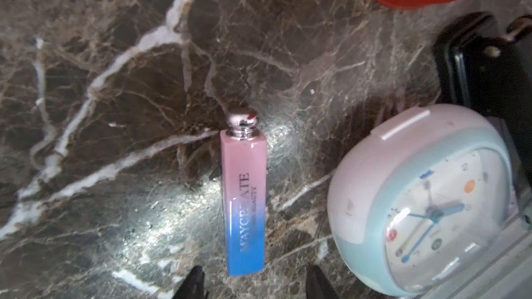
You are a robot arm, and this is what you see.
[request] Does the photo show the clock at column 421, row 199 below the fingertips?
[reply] nope
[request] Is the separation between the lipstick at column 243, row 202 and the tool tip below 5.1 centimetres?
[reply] yep
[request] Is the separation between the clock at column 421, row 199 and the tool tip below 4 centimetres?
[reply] nope
